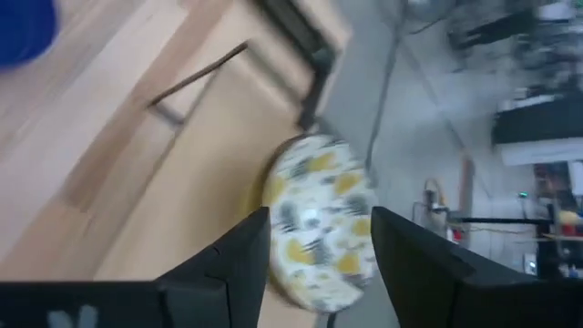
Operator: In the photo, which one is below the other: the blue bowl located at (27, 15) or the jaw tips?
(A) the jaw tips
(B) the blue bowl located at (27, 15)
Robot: (A) the jaw tips
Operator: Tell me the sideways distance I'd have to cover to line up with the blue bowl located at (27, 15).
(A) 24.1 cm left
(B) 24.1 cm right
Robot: (A) 24.1 cm left
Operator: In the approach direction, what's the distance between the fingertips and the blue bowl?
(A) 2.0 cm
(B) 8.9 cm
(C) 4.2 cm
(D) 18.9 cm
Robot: (D) 18.9 cm
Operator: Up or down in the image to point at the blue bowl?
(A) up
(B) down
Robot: (A) up
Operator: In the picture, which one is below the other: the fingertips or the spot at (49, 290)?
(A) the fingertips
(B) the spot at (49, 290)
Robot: (B) the spot at (49, 290)
